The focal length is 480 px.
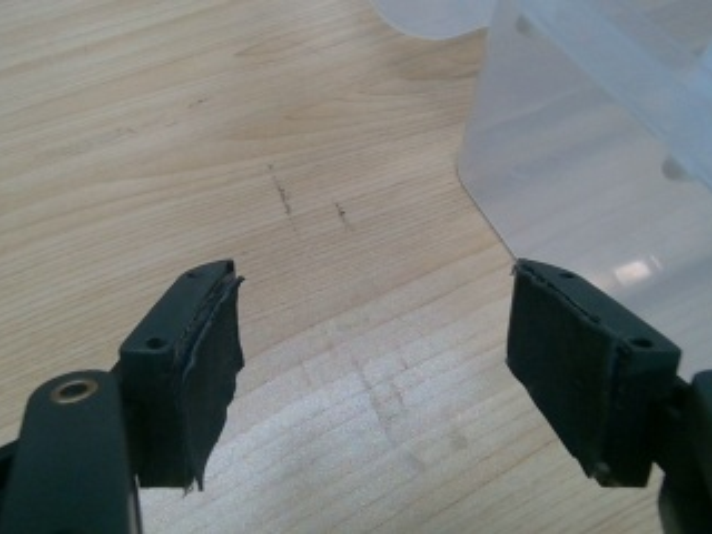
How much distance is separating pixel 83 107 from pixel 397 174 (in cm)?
16.4

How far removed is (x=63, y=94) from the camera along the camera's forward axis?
0.790ft

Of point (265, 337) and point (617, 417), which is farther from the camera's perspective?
point (265, 337)

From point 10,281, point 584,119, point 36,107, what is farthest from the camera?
point 36,107

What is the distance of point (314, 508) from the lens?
15.4 cm

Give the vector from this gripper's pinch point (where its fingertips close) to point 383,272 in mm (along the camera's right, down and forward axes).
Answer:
(8, -4, 83)

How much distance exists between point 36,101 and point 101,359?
15.4 centimetres

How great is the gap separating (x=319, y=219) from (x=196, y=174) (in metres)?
0.062

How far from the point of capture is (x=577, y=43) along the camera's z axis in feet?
0.408

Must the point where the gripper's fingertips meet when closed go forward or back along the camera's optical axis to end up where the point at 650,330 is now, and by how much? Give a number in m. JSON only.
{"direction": "back", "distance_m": 0.038}

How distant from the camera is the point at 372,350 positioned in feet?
0.591

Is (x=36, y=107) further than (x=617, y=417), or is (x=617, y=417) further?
(x=36, y=107)

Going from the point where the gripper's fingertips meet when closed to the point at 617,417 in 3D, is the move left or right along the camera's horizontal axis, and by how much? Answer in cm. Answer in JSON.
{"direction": "right", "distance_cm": 3.6}

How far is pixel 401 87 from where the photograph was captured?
0.806 ft

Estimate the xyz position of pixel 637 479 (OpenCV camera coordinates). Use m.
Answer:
(0.043, 0.033, 0.077)

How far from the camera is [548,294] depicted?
3.54 inches

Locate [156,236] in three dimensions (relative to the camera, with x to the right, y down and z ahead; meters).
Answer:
(-0.086, -0.013, 0.202)

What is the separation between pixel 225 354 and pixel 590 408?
0.206 ft

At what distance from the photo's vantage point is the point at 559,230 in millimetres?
170

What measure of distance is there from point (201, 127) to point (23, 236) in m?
0.094

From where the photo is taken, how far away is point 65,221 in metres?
0.204

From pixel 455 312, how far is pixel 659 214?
0.256 ft

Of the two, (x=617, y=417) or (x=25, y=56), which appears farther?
(x=25, y=56)

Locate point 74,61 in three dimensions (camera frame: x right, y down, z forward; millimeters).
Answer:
(-155, -113, 253)

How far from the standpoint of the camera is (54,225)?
20.3 centimetres

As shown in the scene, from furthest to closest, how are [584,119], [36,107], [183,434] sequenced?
[36,107] > [584,119] > [183,434]

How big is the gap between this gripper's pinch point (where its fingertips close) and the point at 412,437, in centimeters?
7.6
